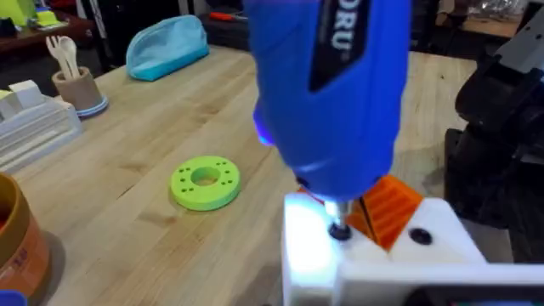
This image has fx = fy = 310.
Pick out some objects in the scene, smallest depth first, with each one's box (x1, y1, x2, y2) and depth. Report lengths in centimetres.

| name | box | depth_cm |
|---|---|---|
| brown cup | [0, 173, 51, 306] | 25.3 |
| green round disc | [170, 156, 241, 211] | 41.1 |
| brown cup | [52, 67, 103, 111] | 52.1 |
| blue white coaster | [76, 96, 109, 117] | 53.0 |
| blue plastic object | [127, 15, 209, 81] | 68.6 |
| orange screwdriver | [209, 12, 247, 22] | 81.6 |

